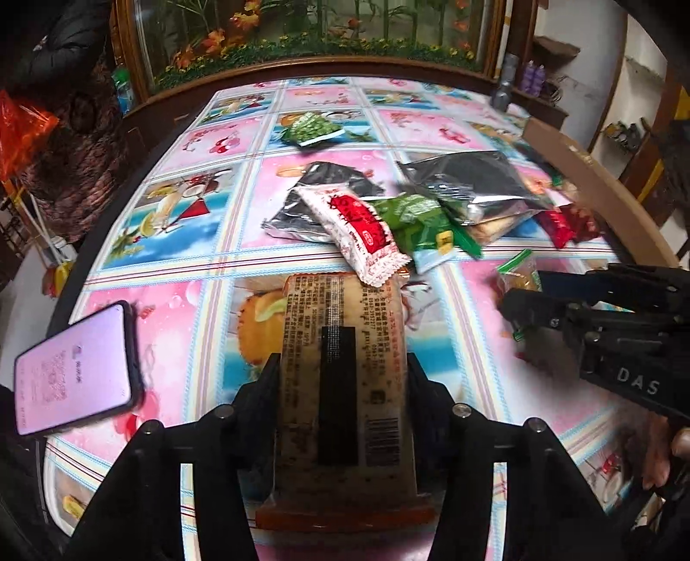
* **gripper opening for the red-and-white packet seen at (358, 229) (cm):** 2.8
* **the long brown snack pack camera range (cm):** 10.8
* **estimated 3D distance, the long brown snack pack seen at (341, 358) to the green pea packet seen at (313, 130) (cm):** 22.5
